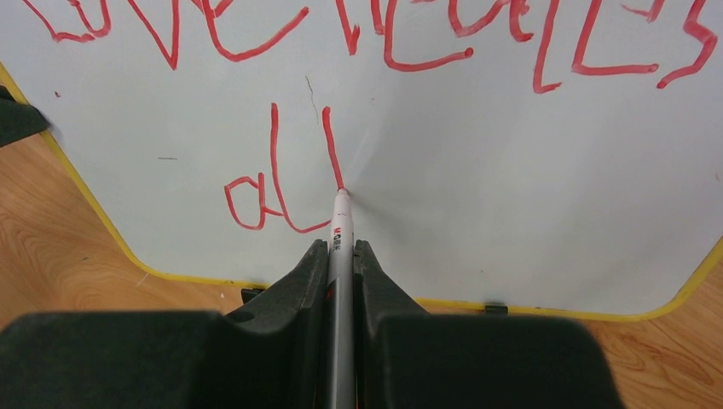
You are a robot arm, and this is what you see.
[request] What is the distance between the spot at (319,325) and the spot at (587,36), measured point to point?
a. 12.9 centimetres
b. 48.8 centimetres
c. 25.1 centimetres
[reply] a.
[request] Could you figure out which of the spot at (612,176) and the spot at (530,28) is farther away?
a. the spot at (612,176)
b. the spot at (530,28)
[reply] a.
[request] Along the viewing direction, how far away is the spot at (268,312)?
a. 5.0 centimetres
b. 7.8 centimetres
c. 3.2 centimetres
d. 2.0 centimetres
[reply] b.
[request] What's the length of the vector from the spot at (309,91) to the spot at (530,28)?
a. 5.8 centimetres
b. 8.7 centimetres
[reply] b.
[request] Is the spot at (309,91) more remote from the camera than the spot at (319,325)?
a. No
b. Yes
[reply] b.
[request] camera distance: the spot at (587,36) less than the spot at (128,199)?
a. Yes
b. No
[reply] a.
